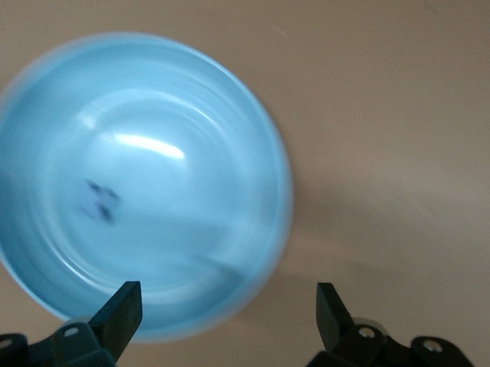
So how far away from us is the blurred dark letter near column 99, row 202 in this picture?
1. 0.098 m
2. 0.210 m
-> 2
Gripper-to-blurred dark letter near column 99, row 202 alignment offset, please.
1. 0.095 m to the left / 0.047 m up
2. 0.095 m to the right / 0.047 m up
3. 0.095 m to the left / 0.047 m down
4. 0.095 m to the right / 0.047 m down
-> 1
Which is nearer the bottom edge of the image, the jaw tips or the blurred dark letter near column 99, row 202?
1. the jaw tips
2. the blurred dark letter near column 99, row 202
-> 1
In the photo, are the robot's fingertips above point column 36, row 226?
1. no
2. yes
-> 1
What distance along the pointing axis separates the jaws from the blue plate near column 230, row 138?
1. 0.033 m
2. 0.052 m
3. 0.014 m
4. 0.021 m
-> 2
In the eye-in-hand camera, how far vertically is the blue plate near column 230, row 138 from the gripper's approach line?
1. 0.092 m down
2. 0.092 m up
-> 2
